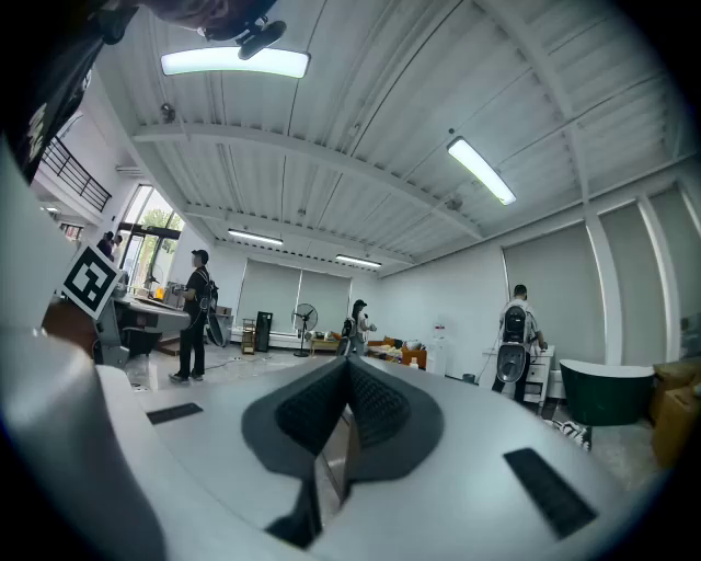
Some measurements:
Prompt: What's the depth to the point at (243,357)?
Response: ~2.88 metres

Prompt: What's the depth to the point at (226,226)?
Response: ~3.25 metres

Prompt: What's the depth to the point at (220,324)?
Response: ~3.27 metres

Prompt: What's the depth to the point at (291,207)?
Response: ~2.59 metres

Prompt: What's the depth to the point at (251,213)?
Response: ~2.74 metres

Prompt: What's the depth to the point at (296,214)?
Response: ~2.77 metres

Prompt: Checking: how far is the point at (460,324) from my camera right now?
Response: ~2.86 metres

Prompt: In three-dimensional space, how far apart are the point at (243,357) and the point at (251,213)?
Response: ~2.94 metres

